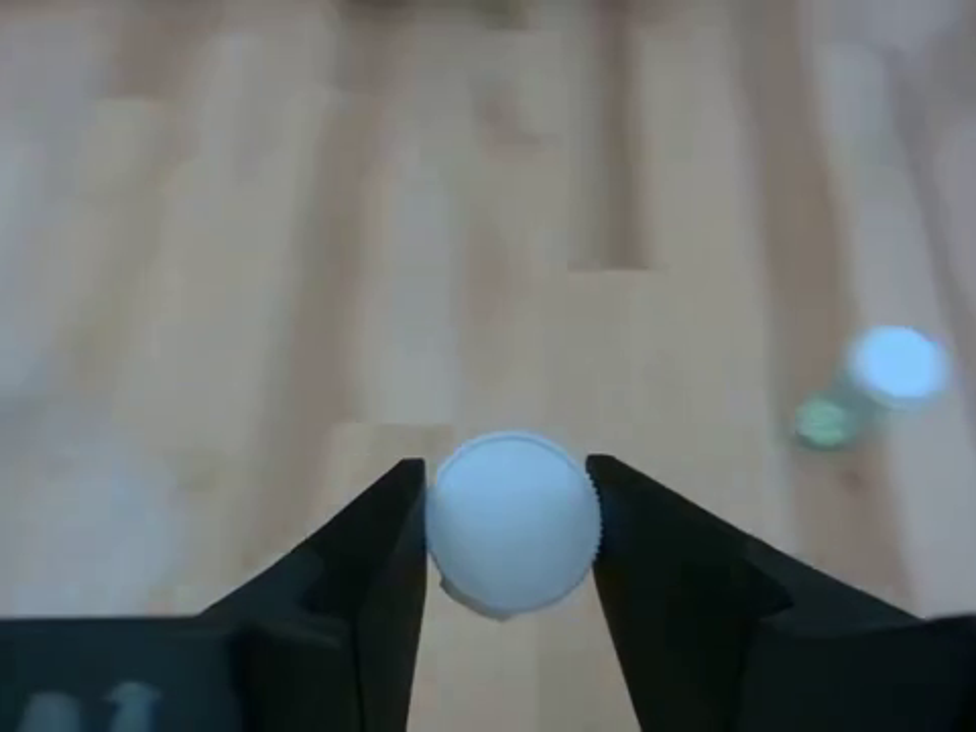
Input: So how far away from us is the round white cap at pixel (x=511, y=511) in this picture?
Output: 95 millimeters.
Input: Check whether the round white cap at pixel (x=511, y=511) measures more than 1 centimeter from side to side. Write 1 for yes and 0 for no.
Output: 1
